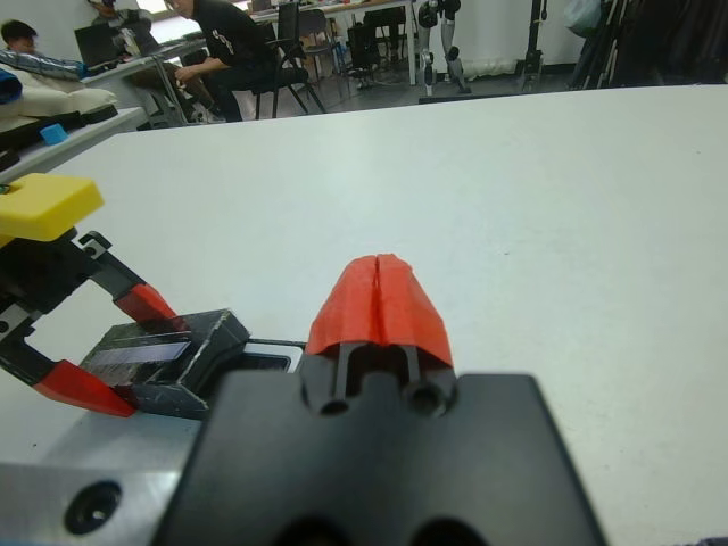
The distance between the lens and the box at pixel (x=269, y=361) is 21 cm.
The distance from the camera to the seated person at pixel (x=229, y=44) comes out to 246 cm.
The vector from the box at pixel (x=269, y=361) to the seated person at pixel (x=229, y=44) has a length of 309 cm.
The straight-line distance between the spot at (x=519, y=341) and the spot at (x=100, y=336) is 32 cm.
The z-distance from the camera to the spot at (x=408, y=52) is 349 cm.
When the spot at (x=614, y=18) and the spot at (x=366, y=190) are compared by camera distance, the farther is the spot at (x=614, y=18).
